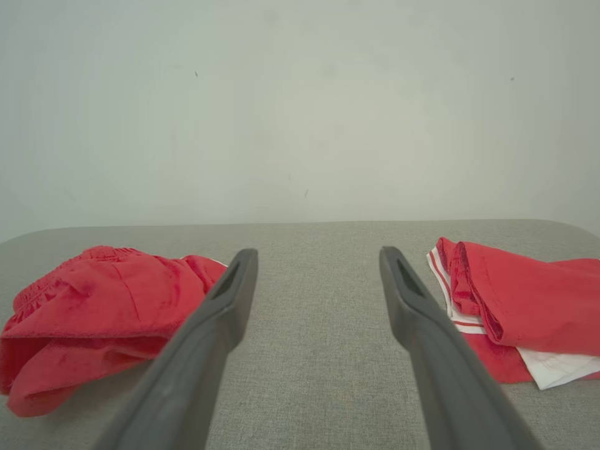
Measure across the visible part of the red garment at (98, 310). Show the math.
Physical size ≈ 9.8 cm
Endpoints: (72, 258), (128, 368)
Apparent size = sqrt((128 - 72)^2 + (368 - 258)^2) = 123 px
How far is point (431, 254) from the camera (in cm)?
35.8
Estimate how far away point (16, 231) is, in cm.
78.2
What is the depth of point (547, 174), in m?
0.576
